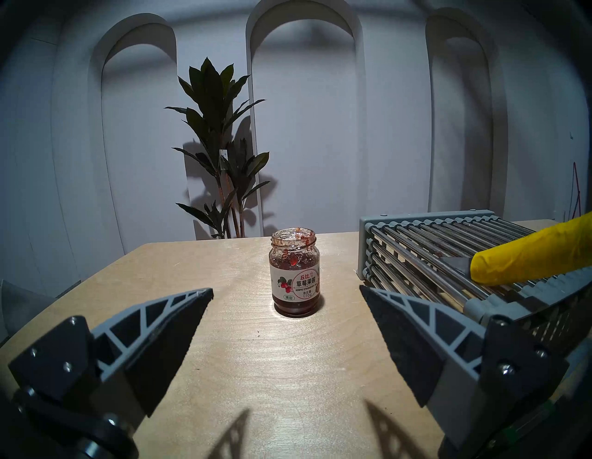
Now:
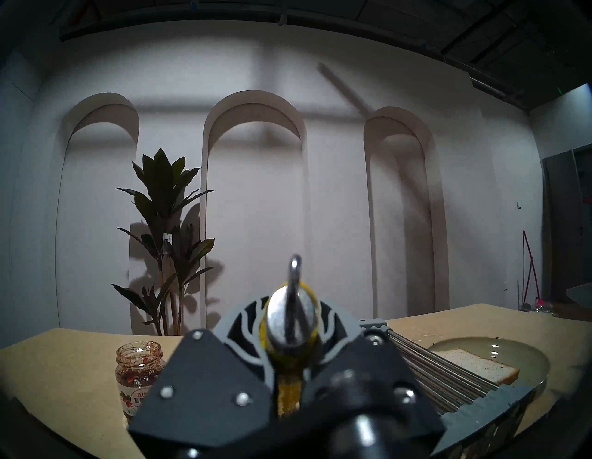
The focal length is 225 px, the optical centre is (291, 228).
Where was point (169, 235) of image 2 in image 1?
[224, 151]
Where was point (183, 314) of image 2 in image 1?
[244, 227]
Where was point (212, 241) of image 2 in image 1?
[266, 155]
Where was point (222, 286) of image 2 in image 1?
[276, 200]
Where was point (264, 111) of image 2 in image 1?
[310, 8]
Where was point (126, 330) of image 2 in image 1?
hidden
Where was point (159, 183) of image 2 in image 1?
[209, 96]
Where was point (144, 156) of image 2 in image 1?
[191, 69]
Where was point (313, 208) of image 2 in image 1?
[371, 115]
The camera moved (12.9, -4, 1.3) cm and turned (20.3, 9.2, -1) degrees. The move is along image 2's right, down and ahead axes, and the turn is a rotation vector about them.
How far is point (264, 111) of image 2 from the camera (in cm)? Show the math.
Match in image 1: (310, 8)
Lens distortion: too large to triangulate
Depth by eye: about 192.3 cm
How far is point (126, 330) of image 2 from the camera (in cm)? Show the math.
Match in image 1: hidden, so can't triangulate
Depth by eye: about 153.9 cm
